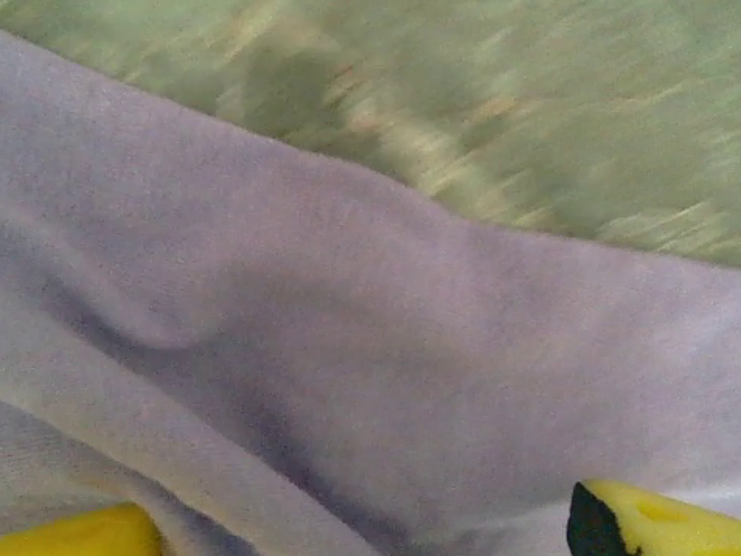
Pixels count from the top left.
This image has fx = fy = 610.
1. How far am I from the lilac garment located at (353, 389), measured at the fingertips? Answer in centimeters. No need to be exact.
2
